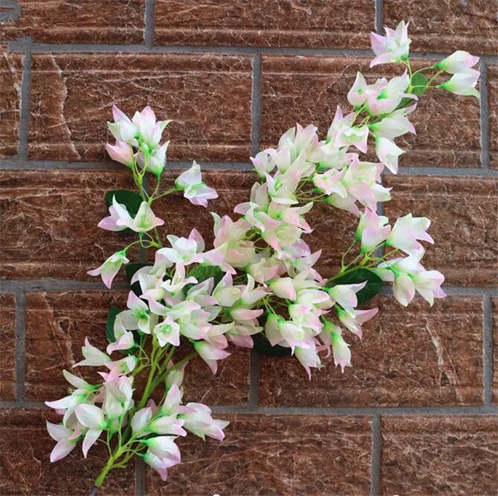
> For a 1.8 centimeters opening, is the dark green leaf at (358, 279) narrow enough? Format: JSON
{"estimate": false}
> For a 17 centimeters opening, is the flower sprig at (250, 264) narrow enough? Format: JSON
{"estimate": false}
> Guess the length of the pale pink flower at (91, 424). Answer in centimeters. Format: JSON
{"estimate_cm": 5.1}
> wondering how long the flower sprig at (250, 264) is
Answer in centimeters. Format: JSON
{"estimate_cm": 58.6}
> Quick question, how long is the red brick at (135, 87), in centimeters? Format: JSON
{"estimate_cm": 23.4}
> how far away is the red brick at (135, 87) from the flower sprig at (250, 264)
Answer in centimeters. Format: JSON
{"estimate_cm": 23.8}
